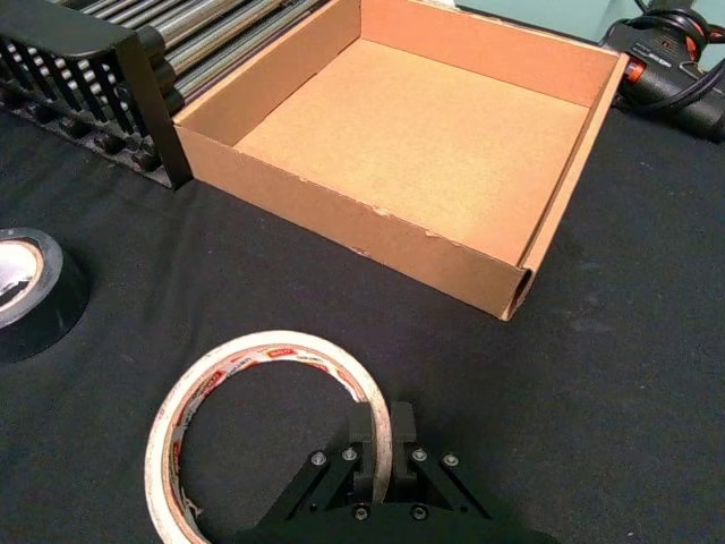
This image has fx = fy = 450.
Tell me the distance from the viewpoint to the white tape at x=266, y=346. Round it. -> It's about 19 centimetres away.
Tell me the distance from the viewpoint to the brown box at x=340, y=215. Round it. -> It's about 22 centimetres away.
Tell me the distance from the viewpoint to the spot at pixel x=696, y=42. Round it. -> It's about 28 centimetres away.
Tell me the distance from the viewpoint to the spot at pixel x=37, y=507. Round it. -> It's about 16 centimetres away.
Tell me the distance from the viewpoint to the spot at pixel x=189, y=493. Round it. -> It's about 17 centimetres away.
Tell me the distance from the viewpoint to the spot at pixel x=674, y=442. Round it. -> It's about 18 centimetres away.
